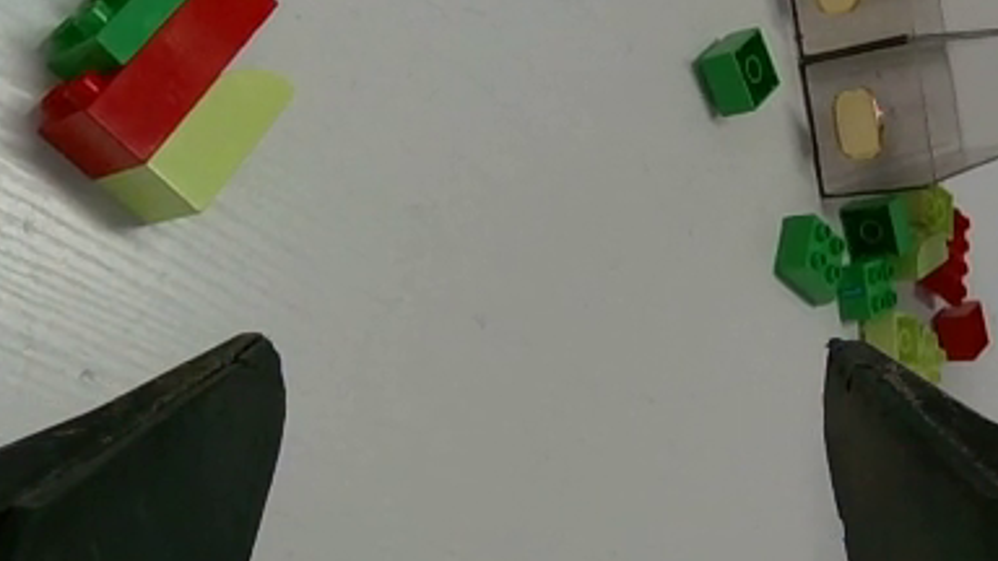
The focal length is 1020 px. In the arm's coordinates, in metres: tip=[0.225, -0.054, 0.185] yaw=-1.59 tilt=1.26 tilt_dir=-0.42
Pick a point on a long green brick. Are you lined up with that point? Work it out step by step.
Long green brick: at (123, 14)
Spot straight below the gripper: (39, 391)
Offset right in the picture: about -0.003 m
Offset up in the picture: about 0.092 m
Picture right, in the arm's axes = (cos(yaw), sin(yaw)) = (cos(-1.59), sin(-1.59)) = (-0.019, -1.000)
Picture up, in the arm's axes = (-sin(yaw), cos(yaw)) = (1.000, -0.019)
Move = offset right * picture right + offset up * picture up = -0.003 * (-0.019, -1.000) + 0.092 * (1.000, -0.019) = (0.092, 0.001) m
Goal = tip + move = (0.225, -0.054) + (0.092, 0.001) = (0.317, -0.053) m
Distance to move = sqrt(0.092^2 + 0.001^2) = 0.092 m
Lined up (within 0.02 m)? 0.092 >= 0.02, so no
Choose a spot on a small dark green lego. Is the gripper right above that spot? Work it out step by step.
Small dark green lego: at (736, 68)
Spot straight below the gripper: (39, 391)
Offset right in the picture: about 0.287 m
Offset up in the picture: about 0.162 m
Picture right, in the arm's axes = (cos(yaw), sin(yaw)) = (cos(-1.59), sin(-1.59)) = (-0.019, -1.000)
Picture up, in the arm's axes = (-sin(yaw), cos(yaw)) = (1.000, -0.019)
Move = offset right * picture right + offset up * picture up = 0.287 * (-0.019, -1.000) + 0.162 * (1.000, -0.019) = (0.157, -0.290) m
Goal = tip + move = (0.225, -0.054) + (0.157, -0.290) = (0.382, -0.344) m
Distance to move = sqrt(0.157^2 + (-0.290)^2) = 0.330 m
Lined up (within 0.02 m)? 0.330 >= 0.02, so no
